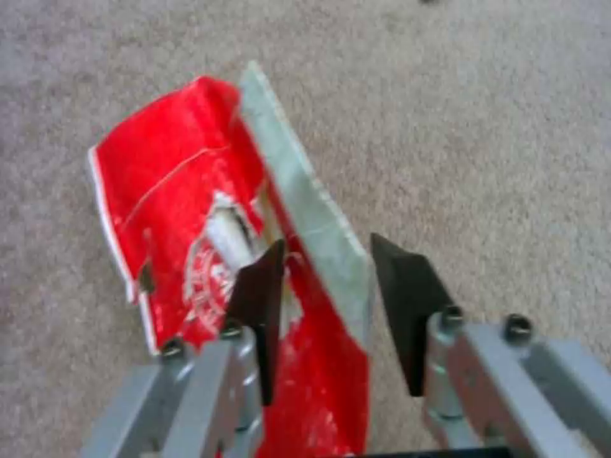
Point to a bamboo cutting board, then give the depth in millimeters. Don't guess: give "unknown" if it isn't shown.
unknown
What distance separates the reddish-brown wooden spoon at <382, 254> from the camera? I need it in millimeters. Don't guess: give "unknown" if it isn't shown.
unknown
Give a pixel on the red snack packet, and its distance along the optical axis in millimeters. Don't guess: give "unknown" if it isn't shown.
<191, 210>, 136 mm
